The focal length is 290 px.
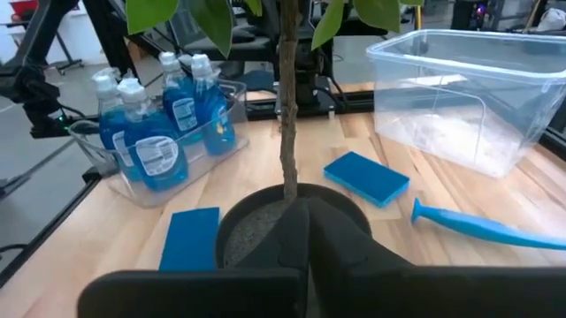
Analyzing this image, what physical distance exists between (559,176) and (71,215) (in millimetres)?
689

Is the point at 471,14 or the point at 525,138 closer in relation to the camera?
the point at 525,138

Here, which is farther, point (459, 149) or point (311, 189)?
point (459, 149)

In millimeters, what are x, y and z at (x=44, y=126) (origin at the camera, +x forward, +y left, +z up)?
(658, 547, 79)

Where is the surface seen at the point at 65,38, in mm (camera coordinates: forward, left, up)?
(4737, 3585, 2048)

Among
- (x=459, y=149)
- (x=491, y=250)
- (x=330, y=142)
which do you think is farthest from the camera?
(x=330, y=142)

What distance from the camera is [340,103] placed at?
1.964 ft

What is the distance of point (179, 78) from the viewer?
0.506 meters

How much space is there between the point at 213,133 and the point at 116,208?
0.183m

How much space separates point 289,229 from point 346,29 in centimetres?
85.4

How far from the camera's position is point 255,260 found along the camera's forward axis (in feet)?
0.201

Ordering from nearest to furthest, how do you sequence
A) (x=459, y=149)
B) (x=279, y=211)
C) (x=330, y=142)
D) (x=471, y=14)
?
(x=279, y=211) → (x=459, y=149) → (x=330, y=142) → (x=471, y=14)

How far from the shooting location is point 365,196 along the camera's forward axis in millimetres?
381

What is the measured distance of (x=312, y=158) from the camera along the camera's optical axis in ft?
1.571

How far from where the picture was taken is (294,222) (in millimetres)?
81

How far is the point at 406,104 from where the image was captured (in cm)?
44.1

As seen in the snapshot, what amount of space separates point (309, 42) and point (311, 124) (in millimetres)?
155

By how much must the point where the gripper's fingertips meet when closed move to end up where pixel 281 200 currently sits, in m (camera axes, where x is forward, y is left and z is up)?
(0.164, 0.009, -0.020)

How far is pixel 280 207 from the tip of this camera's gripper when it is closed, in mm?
160

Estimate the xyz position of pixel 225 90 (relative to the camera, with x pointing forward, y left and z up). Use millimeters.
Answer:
(522, 99, 128)

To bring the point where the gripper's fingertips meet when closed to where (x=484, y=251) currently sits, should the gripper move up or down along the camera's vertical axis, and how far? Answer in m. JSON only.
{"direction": "down", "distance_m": 0.077}

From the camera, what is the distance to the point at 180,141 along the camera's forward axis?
0.433 m

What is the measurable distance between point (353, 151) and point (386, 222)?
0.539 feet

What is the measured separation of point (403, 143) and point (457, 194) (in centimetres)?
13.7

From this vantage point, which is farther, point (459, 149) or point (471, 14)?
point (471, 14)

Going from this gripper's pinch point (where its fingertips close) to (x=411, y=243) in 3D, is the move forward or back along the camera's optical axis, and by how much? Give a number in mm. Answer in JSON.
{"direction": "forward", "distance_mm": 207}

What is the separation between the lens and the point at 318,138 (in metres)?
0.533
